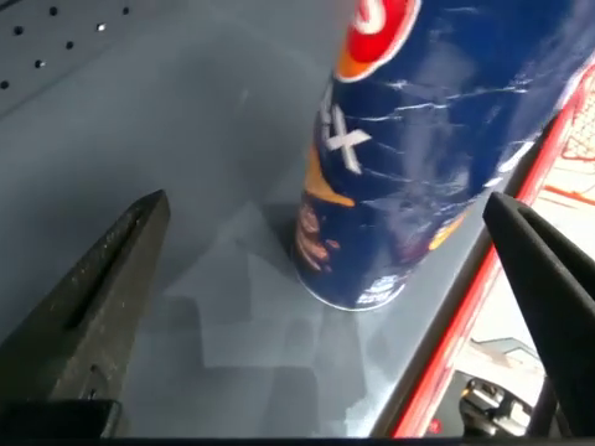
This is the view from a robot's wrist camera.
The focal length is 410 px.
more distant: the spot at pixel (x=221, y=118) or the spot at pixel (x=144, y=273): The spot at pixel (x=221, y=118)
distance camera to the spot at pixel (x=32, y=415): 6.3 cm
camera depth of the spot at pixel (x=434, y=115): 9.6 cm
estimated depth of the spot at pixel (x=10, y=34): 23.2 cm
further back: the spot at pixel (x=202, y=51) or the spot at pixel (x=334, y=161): The spot at pixel (x=202, y=51)
